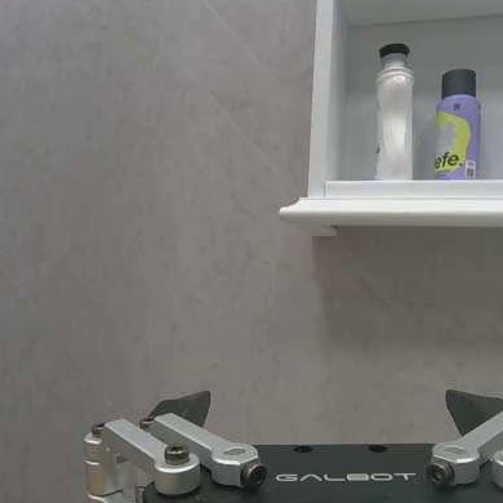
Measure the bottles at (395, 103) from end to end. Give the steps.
Real size ≈ 13.9 cm
Edge pixels: (394, 178), (396, 43)
Apparent size = √((396 - 394)² + (178 - 43)²) = 135 px
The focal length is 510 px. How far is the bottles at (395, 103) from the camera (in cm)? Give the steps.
Distance = focal length × real size / apparent size = 510 × 13.9 / 135 = 52.5 cm
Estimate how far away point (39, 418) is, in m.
0.68
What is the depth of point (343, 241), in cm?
58.7
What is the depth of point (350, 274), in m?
0.58
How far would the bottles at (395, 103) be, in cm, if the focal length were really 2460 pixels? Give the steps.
Distance = focal length × real size / apparent size = 2460 × 13.9 / 135 = 253.3 cm
